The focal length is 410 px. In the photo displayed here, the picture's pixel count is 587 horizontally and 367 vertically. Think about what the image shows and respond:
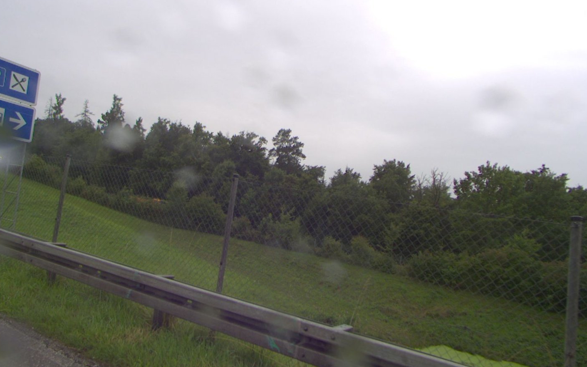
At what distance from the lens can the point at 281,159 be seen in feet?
260

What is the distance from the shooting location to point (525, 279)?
114ft

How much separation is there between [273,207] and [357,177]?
633 inches

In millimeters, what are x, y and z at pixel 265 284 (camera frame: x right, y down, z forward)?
(-2600, 8848, 36630)

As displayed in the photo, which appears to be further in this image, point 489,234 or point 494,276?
point 489,234

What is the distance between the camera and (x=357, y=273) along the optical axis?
40.5m

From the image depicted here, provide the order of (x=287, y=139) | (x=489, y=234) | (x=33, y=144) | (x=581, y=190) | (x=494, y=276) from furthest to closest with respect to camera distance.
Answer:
(x=287, y=139)
(x=581, y=190)
(x=489, y=234)
(x=494, y=276)
(x=33, y=144)

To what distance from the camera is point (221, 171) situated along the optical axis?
79.0 metres

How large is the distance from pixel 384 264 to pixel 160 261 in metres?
21.7

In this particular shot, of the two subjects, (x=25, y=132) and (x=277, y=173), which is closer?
(x=25, y=132)

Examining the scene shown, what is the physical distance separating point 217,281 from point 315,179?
39.5 m

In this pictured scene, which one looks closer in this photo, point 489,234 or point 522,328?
point 522,328

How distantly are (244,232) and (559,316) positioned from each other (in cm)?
3119

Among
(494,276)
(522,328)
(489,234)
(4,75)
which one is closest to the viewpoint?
(4,75)

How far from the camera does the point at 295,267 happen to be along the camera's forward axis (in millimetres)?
42346

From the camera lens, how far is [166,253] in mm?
40318

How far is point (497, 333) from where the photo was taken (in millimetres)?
31661

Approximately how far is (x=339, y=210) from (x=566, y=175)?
1299 inches

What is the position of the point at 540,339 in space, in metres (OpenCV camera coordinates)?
(17.56, 10.79, 30.58)

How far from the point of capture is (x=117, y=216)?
5670 centimetres

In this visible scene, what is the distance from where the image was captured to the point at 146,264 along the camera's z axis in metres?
35.5

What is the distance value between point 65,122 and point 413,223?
51.2m

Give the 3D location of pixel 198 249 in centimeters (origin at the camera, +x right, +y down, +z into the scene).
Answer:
(-1095, 732, 4619)
